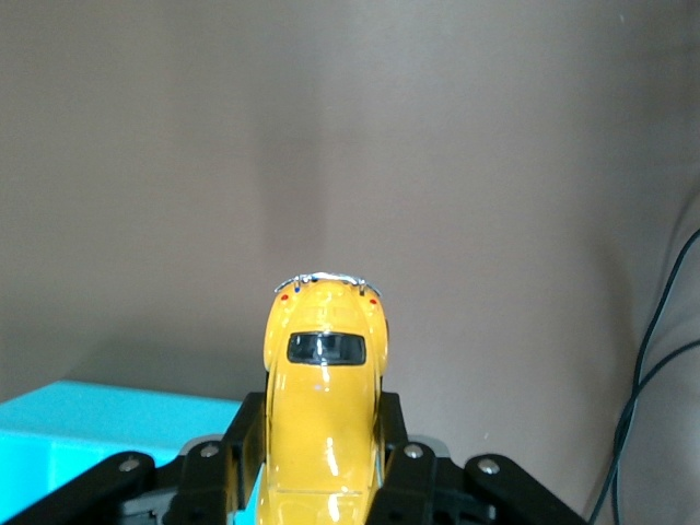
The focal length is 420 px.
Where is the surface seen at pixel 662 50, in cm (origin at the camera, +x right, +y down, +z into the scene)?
(24.5, -16.9, 33.2)

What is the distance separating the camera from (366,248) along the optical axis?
36.0 centimetres

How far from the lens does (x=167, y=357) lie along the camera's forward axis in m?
0.378

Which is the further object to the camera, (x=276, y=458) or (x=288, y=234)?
(x=288, y=234)

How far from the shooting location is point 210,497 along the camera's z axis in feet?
0.300

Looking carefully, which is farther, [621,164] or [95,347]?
[95,347]

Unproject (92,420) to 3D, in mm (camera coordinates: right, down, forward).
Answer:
(-193, 116, 312)

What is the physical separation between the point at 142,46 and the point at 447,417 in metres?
0.409

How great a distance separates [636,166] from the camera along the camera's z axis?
343 millimetres

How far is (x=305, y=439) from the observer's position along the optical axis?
0.148 meters

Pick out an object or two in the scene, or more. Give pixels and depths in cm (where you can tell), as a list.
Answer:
- cable [660, 366]
- car [324, 406]: 14.8 cm

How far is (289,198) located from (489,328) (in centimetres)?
20.4

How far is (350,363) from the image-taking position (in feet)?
0.493

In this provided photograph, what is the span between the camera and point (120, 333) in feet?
1.237

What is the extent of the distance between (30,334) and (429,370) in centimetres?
36.1

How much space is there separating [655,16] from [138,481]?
0.443 metres

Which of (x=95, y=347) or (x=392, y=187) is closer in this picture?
(x=392, y=187)

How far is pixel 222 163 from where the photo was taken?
355 mm
